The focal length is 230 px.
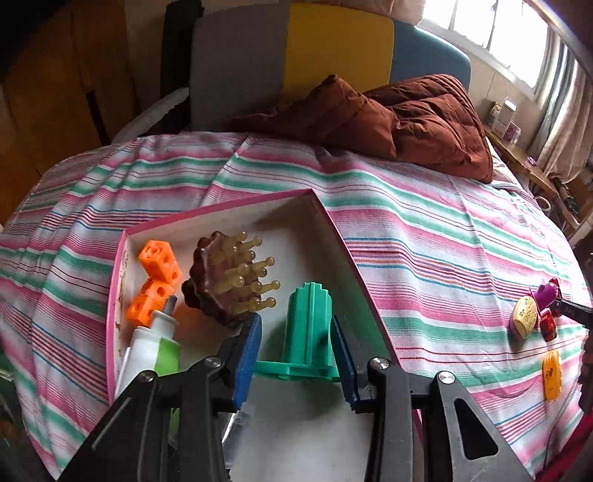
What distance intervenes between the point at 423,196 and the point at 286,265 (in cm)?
22.4

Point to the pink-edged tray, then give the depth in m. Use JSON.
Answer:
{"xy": [333, 230], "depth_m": 0.180}

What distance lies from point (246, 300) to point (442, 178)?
0.372 meters

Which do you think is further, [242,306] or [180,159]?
[180,159]

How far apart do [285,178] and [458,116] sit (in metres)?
0.439

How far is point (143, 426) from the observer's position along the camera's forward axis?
4.2 centimetres

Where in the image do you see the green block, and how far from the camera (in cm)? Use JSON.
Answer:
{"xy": [307, 326], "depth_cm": 12.7}

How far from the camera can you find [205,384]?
6.4 centimetres

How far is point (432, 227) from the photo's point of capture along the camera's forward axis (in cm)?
24.1

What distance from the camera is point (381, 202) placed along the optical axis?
233mm

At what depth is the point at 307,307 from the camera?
0.441 feet

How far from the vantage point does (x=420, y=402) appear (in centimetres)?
6.3

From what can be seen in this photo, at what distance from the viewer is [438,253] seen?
0.715ft

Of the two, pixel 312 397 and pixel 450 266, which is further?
pixel 450 266

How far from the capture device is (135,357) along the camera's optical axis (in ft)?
0.309

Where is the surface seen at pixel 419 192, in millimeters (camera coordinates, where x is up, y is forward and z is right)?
(93, 276, 175)

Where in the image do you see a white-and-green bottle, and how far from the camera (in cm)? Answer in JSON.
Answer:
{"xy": [152, 352], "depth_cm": 10.1}

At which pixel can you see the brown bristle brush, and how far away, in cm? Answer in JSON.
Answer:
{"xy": [226, 278], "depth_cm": 12.8}

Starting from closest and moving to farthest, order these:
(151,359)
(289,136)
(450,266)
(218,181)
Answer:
(151,359)
(450,266)
(218,181)
(289,136)

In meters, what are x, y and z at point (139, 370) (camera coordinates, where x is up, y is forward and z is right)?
(-0.060, 0.091, -0.083)

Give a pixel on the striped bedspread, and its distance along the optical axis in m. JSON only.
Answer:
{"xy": [426, 259], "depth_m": 0.210}

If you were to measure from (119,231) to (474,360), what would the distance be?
40.4 cm
